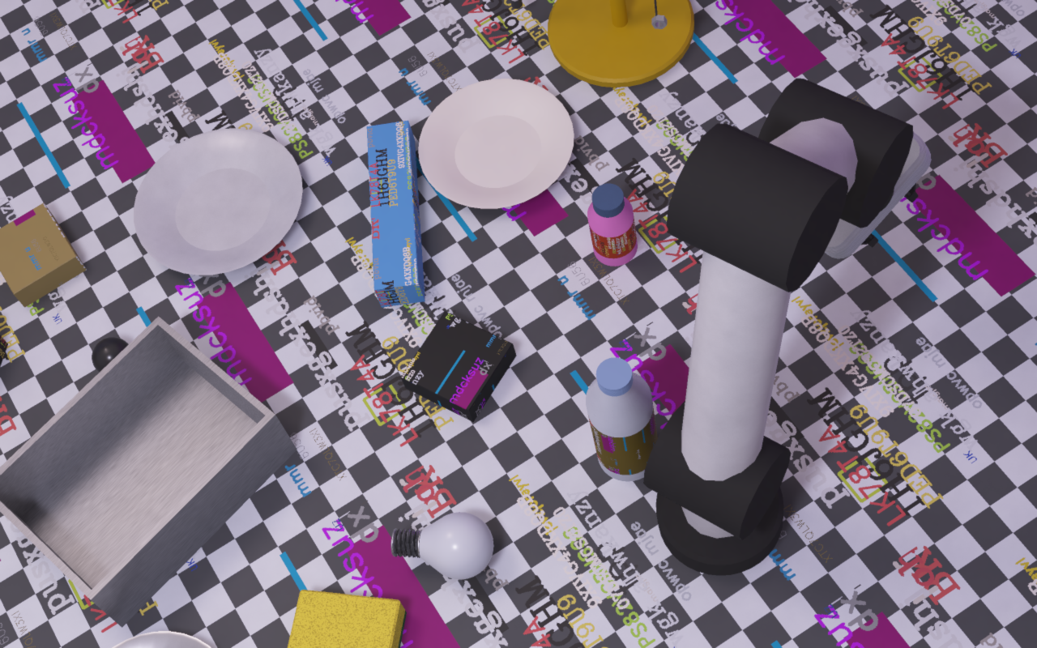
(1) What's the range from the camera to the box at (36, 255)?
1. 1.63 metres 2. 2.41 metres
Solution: 1
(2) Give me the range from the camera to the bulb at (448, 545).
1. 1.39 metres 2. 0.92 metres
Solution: 1
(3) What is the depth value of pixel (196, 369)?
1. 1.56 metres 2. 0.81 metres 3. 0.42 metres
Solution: 1
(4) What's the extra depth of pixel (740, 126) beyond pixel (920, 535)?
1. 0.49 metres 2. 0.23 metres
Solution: 2
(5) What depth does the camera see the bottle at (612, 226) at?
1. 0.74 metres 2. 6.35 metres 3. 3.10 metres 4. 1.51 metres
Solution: 4
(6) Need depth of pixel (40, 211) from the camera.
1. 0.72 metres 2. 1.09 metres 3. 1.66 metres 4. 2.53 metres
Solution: 3
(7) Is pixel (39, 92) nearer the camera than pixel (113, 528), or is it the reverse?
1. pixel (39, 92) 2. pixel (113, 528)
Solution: 2
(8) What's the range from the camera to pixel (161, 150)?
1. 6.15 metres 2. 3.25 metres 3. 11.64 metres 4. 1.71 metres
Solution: 4
